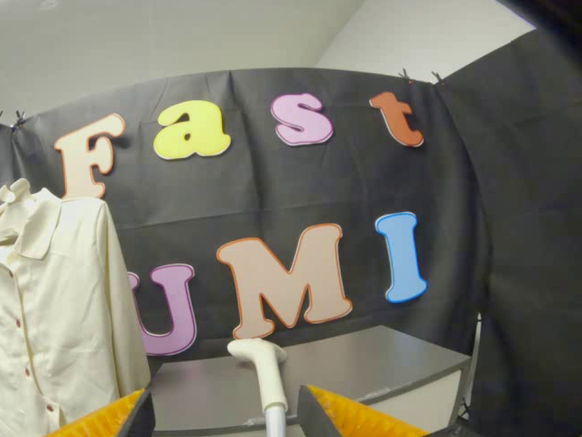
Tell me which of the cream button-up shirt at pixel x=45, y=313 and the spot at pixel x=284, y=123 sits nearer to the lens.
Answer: the cream button-up shirt at pixel x=45, y=313
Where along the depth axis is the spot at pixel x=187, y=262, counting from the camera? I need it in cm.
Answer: 75.1 centimetres
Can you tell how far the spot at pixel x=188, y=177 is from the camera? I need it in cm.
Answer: 80.5 centimetres
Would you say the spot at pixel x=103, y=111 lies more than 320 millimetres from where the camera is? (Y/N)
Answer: Y
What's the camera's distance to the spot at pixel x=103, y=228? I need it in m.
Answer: 0.398 metres
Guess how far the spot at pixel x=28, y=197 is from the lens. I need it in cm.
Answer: 38.7 centimetres
